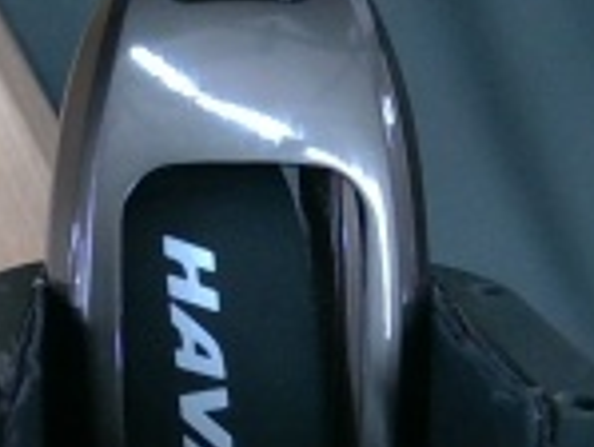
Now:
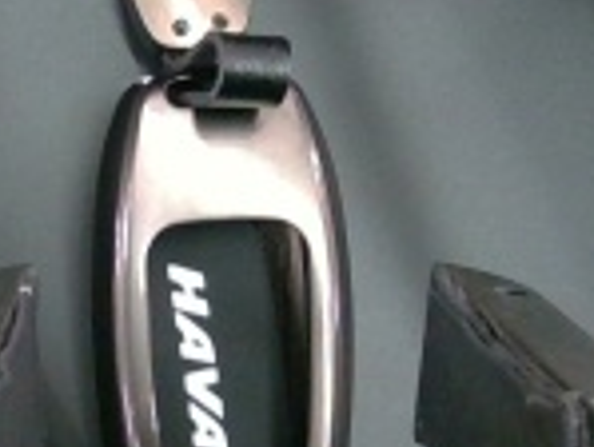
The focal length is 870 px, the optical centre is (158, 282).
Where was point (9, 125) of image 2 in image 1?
hidden
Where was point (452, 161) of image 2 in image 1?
[558, 116]
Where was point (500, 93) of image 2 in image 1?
out of view
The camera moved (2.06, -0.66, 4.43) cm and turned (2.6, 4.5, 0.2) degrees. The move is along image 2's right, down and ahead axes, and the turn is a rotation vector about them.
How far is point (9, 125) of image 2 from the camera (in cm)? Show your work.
In image 1: hidden, so can't triangulate
Depth ≈ 14.8 cm
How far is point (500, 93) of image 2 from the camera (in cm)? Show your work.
In image 1: out of view, so can't triangulate
Depth ≈ 15.8 cm
